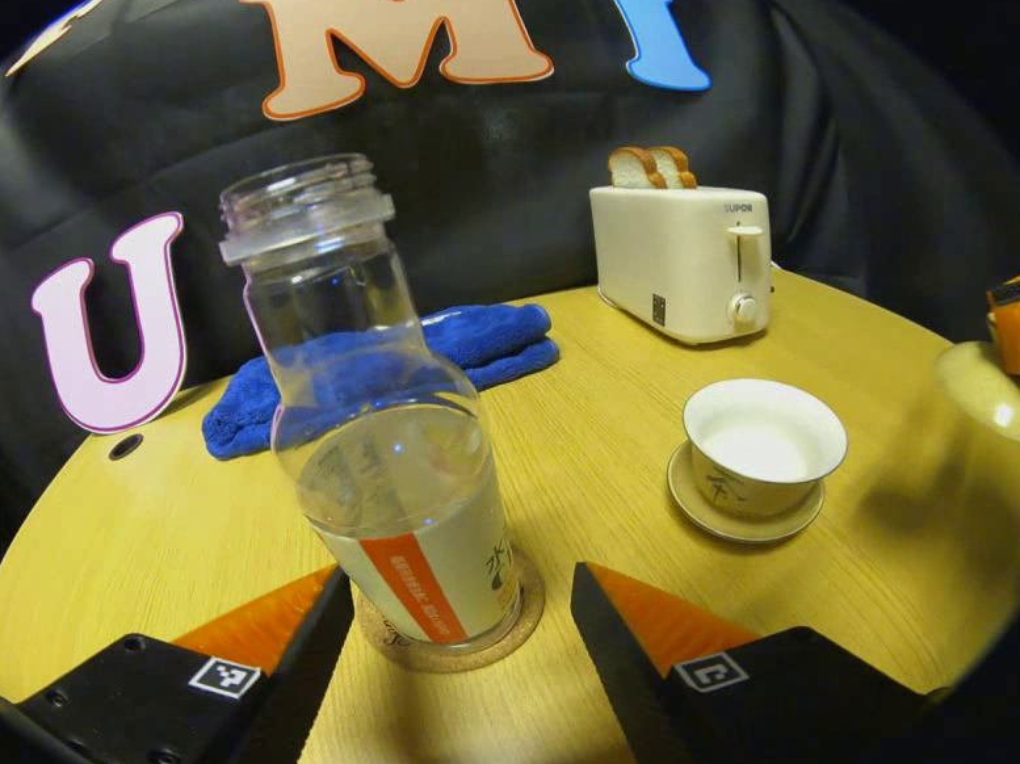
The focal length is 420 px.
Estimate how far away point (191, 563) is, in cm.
21.7
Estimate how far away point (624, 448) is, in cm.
25.2
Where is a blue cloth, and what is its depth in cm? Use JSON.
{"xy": [492, 340], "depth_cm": 35.2}
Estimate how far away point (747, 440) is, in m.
0.183
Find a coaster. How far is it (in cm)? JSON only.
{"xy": [743, 530], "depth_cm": 16.0}
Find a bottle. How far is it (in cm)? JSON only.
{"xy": [376, 439], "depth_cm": 8.9}
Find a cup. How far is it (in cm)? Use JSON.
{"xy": [767, 435], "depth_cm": 17.8}
